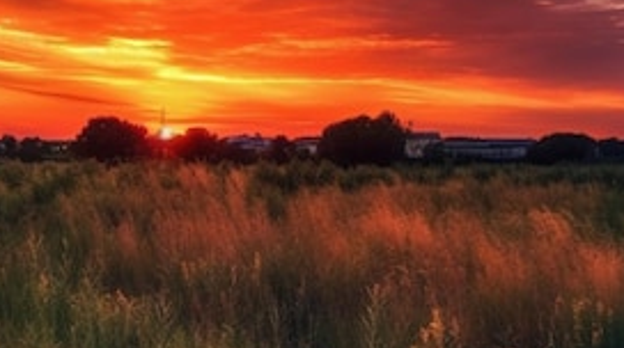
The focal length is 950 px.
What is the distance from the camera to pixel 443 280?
861 cm

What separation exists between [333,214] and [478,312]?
7.17 metres

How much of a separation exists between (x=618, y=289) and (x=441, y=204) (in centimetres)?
1124

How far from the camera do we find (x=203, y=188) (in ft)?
64.8

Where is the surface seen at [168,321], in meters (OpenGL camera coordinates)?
(-1.01, -1.04, -6.70)

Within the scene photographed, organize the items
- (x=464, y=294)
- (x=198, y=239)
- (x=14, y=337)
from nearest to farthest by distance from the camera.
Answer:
(x=14, y=337)
(x=464, y=294)
(x=198, y=239)

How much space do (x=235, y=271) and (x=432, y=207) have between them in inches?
359

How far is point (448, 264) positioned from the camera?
890 cm

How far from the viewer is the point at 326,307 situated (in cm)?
827

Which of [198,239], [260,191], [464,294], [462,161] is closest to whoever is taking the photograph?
[464,294]

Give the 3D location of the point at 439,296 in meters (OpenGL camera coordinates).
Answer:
(1.01, -0.99, -8.06)

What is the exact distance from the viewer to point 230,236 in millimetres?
10803

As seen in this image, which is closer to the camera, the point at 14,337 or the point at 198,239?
the point at 14,337

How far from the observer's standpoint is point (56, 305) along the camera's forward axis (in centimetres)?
719

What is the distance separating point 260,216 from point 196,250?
9.12 ft

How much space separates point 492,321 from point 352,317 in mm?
1127

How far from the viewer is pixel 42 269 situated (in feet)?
29.4

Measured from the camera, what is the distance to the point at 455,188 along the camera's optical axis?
22.9 metres

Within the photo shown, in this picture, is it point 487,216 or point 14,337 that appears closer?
point 14,337

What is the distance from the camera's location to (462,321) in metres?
7.14

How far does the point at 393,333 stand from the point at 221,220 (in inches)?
234

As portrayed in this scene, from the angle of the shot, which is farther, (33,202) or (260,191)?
(260,191)

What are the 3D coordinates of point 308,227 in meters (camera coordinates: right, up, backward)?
(-0.06, -0.65, -11.80)
